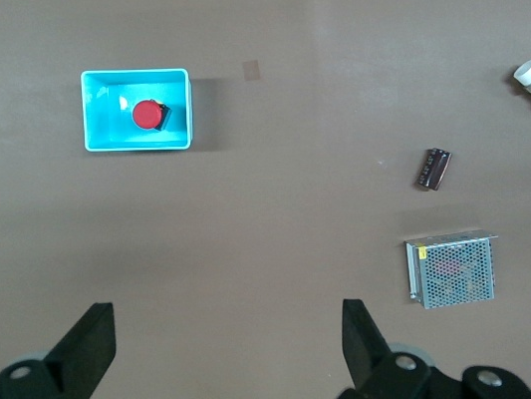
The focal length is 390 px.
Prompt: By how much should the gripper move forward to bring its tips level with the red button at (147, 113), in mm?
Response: 360

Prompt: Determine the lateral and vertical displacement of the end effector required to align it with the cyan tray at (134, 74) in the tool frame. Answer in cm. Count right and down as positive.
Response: [-15.5, -15.2]

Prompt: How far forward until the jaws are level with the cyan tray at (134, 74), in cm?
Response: 37.8

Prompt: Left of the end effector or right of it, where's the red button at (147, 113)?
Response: left

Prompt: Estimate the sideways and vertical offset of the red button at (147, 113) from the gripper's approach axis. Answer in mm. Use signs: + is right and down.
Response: [-133, -99]

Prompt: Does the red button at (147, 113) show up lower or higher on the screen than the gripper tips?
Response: higher

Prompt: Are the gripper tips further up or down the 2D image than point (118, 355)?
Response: up

